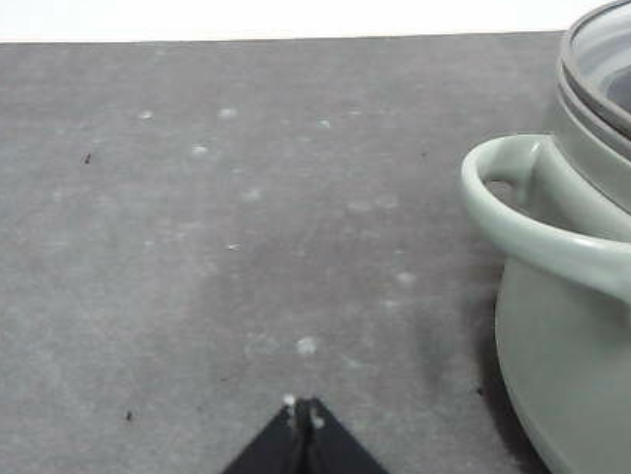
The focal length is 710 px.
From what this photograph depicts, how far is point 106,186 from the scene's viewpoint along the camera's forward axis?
0.47 metres

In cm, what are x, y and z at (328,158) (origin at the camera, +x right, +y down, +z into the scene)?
(0.9, -5.5, 50.5)

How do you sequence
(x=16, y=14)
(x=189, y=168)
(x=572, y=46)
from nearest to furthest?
(x=572, y=46), (x=189, y=168), (x=16, y=14)

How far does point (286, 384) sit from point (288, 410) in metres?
0.19

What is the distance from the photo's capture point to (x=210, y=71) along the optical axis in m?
0.66

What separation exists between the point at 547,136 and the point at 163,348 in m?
0.20

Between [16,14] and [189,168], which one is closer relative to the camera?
[189,168]

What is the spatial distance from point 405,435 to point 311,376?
5.2 cm

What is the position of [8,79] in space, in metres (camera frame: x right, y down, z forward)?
(-0.277, -0.142, 0.649)

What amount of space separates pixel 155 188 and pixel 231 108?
14.2cm

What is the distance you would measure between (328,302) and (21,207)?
216 mm

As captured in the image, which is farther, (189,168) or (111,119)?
(111,119)

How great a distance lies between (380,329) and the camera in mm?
342

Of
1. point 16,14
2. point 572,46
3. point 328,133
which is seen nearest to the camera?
point 572,46

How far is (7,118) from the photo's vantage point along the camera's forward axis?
0.57m

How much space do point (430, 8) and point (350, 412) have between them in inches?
22.20

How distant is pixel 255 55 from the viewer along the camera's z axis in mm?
699

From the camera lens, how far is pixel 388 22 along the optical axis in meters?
0.76

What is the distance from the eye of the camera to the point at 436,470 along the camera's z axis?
27.0 cm

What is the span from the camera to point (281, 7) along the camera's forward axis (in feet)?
2.44

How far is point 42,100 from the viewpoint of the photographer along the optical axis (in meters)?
0.60

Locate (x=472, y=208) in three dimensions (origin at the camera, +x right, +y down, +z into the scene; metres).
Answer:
(0.043, -0.008, 0.194)
